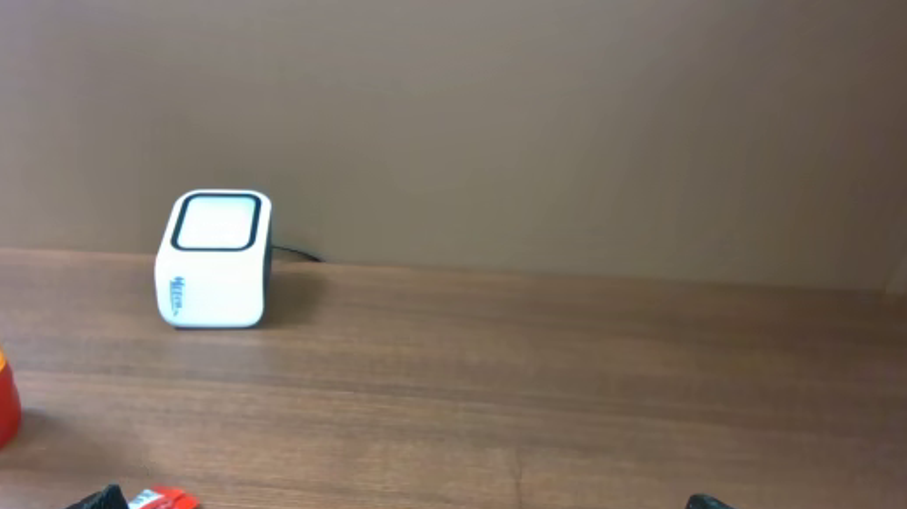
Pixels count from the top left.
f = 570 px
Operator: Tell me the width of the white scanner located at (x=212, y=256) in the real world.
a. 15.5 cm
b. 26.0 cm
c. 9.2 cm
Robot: c.
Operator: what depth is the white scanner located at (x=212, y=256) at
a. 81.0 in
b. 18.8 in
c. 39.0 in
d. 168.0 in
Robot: b.
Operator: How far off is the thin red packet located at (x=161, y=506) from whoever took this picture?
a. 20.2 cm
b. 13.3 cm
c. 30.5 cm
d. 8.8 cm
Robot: c.
